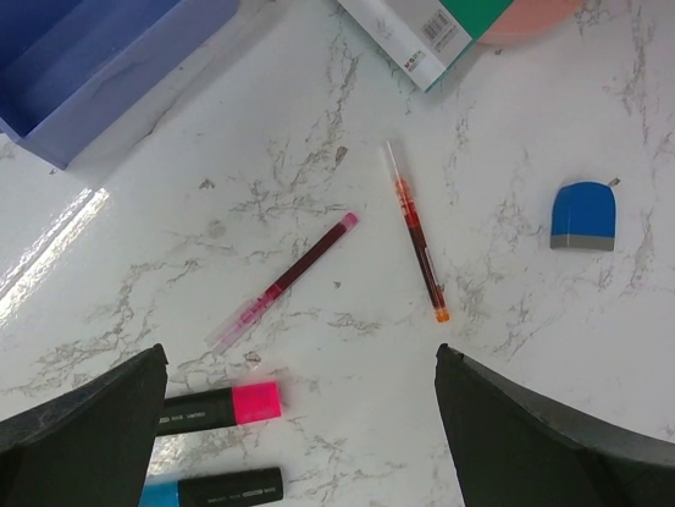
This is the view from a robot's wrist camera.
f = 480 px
Query: whats the distance gripper tips -> the blue-ended highlighter
Use centimetres. Return JSON.
Result: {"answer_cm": 23.0}
Query: 31 cm forward along the gripper axis — would that still leave it short of the pink pen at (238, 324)? Return JSON.
Result: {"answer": false}
Query: In this picture, the pink pen is left of the gripper or right? Return JSON.
Result: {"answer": "left"}
